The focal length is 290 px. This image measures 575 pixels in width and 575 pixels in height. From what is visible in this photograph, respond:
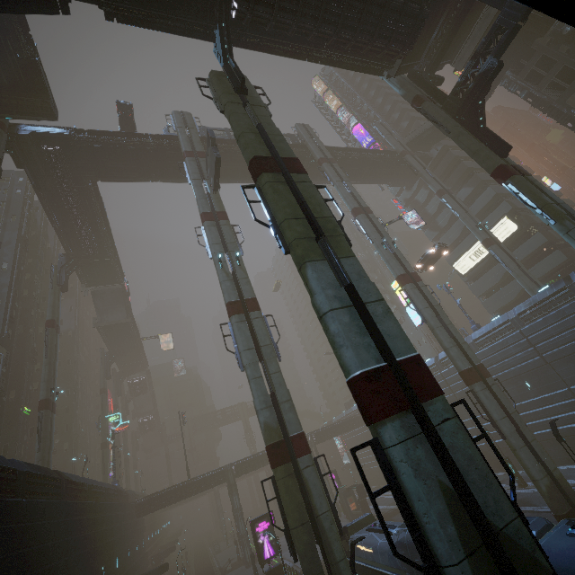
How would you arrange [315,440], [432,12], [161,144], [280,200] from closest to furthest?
[280,200] → [432,12] → [161,144] → [315,440]

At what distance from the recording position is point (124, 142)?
1167 inches

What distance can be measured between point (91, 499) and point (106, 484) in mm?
7819

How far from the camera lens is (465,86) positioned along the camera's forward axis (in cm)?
1966

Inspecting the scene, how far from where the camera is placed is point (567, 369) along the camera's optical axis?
26109 mm

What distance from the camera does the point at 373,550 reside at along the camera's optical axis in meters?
15.2

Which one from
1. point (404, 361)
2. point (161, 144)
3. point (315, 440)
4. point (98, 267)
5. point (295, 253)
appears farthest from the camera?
point (315, 440)

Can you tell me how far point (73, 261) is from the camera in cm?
3756

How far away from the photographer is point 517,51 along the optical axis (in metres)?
33.3

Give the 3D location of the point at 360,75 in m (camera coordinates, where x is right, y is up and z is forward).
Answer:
(15.19, 44.09, 59.66)

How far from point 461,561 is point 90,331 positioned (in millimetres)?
90457

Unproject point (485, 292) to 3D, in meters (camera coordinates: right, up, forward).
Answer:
(29.95, -0.75, 43.47)

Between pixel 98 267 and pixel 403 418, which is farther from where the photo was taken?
pixel 98 267

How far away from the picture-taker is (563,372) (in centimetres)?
2638

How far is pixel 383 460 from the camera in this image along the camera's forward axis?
614 cm

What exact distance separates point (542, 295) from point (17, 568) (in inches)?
1588

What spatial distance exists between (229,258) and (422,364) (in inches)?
656

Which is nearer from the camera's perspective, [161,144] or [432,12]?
[432,12]

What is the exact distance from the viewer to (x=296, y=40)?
17219 millimetres

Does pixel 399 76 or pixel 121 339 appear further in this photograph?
pixel 121 339

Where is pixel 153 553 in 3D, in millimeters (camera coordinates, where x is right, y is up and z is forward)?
(-21972, -43577, 47031)

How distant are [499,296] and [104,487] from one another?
52.9 m

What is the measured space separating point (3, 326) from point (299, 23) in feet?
138
